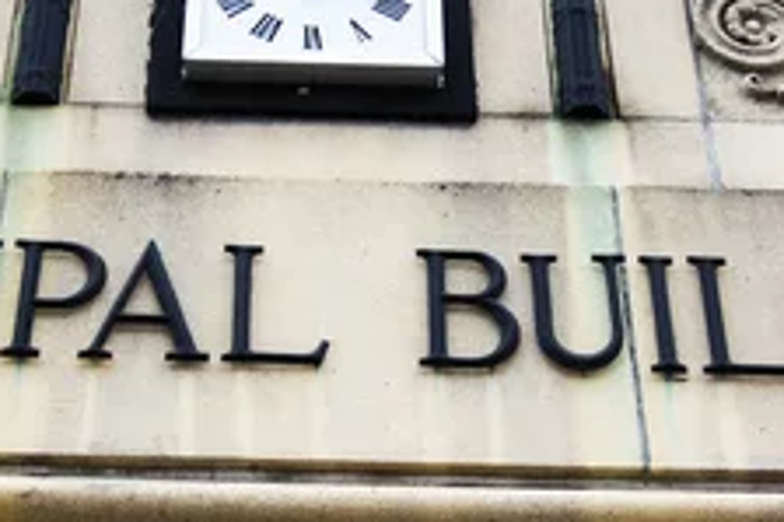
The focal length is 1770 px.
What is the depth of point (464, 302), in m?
4.066
